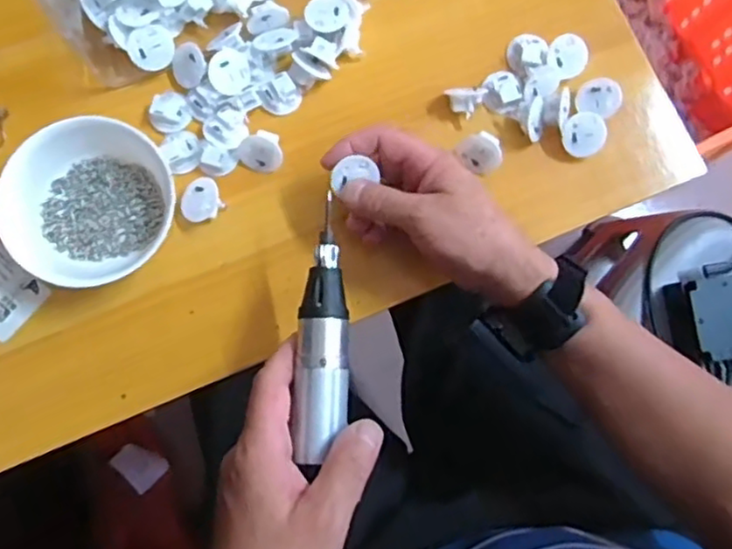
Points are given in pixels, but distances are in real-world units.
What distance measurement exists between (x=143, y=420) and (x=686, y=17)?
0.92 meters

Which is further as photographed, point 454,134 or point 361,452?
point 454,134

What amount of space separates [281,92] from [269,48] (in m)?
0.03

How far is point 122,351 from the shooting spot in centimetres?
47.0

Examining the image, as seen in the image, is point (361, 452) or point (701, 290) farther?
point (701, 290)

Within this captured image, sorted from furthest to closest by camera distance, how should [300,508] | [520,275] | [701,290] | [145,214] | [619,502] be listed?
[701,290] > [619,502] > [145,214] > [520,275] > [300,508]

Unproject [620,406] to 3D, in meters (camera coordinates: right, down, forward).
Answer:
(0.154, 0.078, 0.412)

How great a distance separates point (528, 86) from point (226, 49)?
22.6 centimetres

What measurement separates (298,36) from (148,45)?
0.11 metres

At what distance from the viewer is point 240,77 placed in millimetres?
481

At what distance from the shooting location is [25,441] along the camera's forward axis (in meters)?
0.46

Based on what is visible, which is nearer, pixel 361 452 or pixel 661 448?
pixel 361 452

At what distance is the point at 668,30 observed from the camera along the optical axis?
0.94 m

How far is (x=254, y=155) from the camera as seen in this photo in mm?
475

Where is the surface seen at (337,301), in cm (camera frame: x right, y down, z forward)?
(-1.8, 1.5, 40.0)

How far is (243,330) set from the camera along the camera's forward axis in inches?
18.66

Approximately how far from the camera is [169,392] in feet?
1.53

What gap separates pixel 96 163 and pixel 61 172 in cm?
2.4

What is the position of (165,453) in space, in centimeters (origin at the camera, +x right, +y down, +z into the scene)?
(-25.1, 22.0, 84.9)

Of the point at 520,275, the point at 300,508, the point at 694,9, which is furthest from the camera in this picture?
the point at 694,9

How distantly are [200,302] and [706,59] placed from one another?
841 millimetres

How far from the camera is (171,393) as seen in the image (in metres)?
0.47

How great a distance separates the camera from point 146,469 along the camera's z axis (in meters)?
0.82
